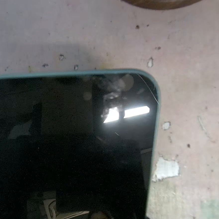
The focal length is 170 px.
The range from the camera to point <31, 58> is 10.1 cm.
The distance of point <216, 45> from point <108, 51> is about 5.9 cm.
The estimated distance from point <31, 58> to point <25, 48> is 0.6 cm.
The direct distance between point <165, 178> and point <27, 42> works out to 11.6 cm.
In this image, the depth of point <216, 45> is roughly 11.2 cm.
